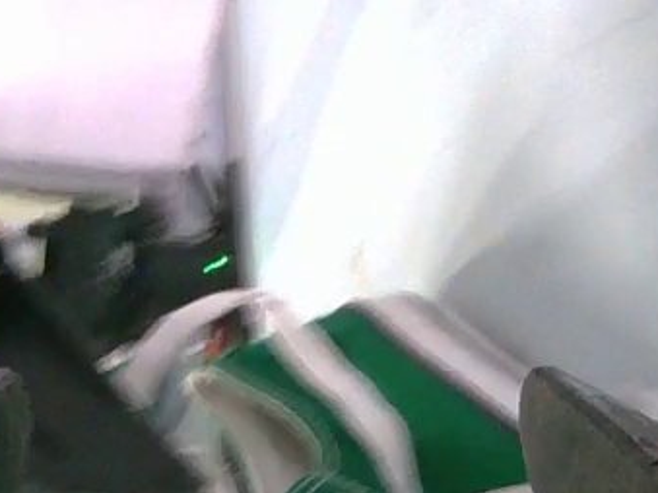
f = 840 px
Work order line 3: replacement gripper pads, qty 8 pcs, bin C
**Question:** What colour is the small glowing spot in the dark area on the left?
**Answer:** It's bright green.

**Question:** Now determine: the surface at column 511, row 51 or the surface at column 30, row 295, which is farther from the camera?
**Answer:** the surface at column 511, row 51

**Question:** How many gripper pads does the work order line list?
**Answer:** 8 pcs

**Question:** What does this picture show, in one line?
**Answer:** A blurry gripper-camera view of green and off-white striped material in front of a bright white surface, with dark clutter to the left.

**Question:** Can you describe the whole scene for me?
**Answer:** The view is badly motion-blurred, with green and off-white striped material at the bottom and a bright white surface behind it on the right. The left side is dark and cluttered, with a small glowing green spot and a pale pinkish shape above it. Dark grey gripper tips poke in at the lower left and right edges.

**Question:** Is the surface at column 350, row 220 further back in the scene than the point located at column 426, row 429? (yes/no)
**Answer:** yes

